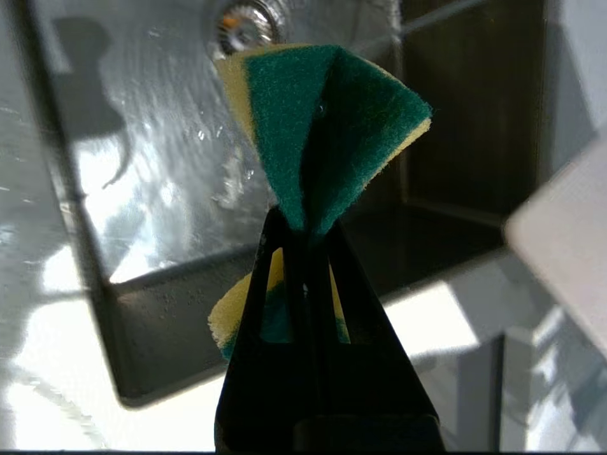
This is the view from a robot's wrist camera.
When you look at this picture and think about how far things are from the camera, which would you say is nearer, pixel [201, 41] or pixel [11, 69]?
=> pixel [11, 69]
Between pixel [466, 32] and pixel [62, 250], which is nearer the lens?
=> pixel [62, 250]
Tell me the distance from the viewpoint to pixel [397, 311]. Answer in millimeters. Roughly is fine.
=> roughly 409 mm
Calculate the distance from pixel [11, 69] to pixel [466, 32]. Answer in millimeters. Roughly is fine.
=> roughly 509 mm
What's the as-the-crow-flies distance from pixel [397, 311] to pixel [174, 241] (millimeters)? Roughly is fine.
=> roughly 271 mm
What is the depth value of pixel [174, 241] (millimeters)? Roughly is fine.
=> roughly 497 mm
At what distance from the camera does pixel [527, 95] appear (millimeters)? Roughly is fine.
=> roughly 499 mm
